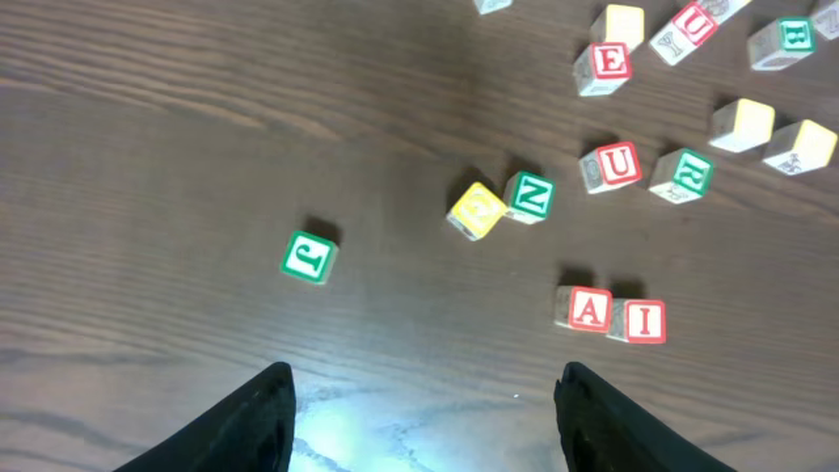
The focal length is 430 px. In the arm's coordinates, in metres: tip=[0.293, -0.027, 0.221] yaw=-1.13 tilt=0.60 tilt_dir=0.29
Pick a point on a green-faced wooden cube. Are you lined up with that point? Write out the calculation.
Green-faced wooden cube: at (310, 251)
Spot straight below the gripper: (390, 321)
Error right in the image ≈ -0.057 m
Error up in the image ≈ 0.049 m
Image right, in the arm's axes = (cos(yaw), sin(yaw)) = (cos(-1.13), sin(-1.13)) = (0.427, -0.904)
Image up, in the arm's axes = (-sin(yaw), cos(yaw)) = (0.904, 0.427)
Move = error right × image right + error up × image up = -0.057 × (0.427, -0.904) + 0.049 × (0.904, 0.427) = (0.020, 0.072) m
Goal = tip + move = (0.293, -0.027) + (0.020, 0.072) = (0.313, 0.045) m
Length of the move = √(0.020² + 0.072²) = 0.075 m
Lined up (within 0.02 m)? 0.075 ≥ 0.02, so no
